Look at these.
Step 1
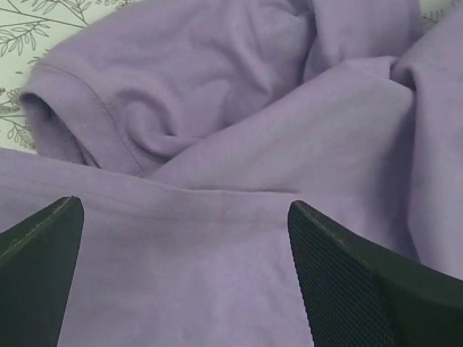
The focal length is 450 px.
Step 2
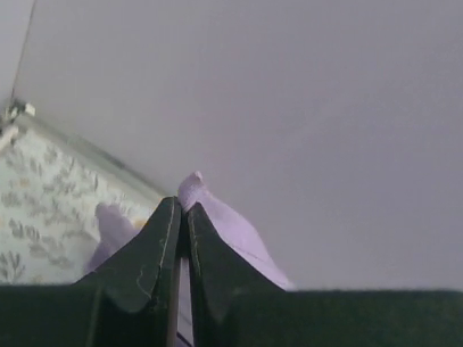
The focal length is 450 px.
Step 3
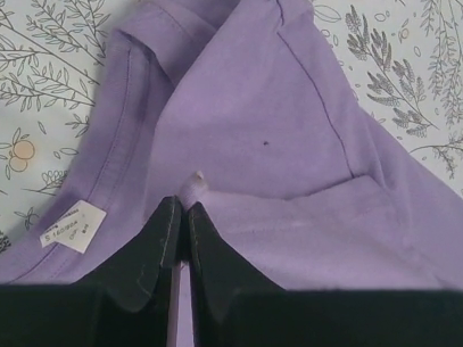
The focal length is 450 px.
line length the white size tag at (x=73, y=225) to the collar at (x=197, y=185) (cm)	6.7
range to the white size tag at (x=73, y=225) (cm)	22.0
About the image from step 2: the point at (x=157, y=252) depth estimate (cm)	9.6
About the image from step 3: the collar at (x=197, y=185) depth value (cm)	23.5
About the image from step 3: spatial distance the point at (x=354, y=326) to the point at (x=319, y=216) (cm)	26.3
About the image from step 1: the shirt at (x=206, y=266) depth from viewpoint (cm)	25.8
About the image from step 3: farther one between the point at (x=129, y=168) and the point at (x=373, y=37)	point at (x=373, y=37)
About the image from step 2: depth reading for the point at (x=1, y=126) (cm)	65.6
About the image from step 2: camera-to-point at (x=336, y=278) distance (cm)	74.0
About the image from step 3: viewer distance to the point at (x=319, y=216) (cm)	29.0
